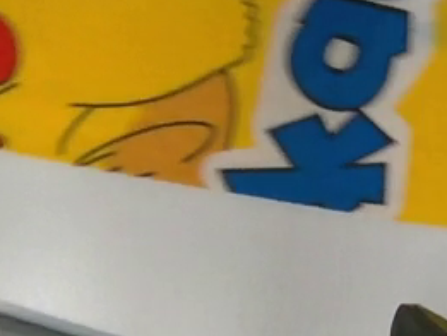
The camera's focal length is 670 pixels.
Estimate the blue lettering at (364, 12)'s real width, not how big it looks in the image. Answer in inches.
1.6
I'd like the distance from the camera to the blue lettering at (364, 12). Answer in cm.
25.6
